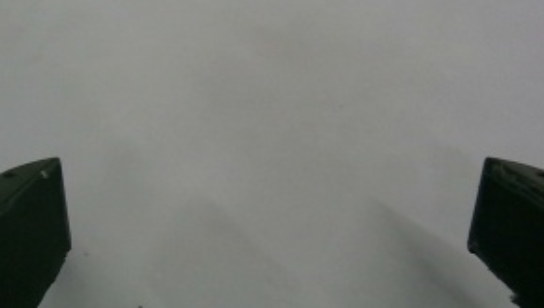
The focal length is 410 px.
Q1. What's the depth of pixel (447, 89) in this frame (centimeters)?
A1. Around 14.1 centimeters.

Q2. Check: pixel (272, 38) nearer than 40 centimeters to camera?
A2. Yes.

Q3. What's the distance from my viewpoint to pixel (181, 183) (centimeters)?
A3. Around 12.4 centimeters.

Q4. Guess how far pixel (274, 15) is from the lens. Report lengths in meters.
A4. Around 0.156 meters.

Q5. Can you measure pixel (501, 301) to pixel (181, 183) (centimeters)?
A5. Around 9.2 centimeters.

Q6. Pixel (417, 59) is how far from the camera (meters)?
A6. Around 0.147 meters.

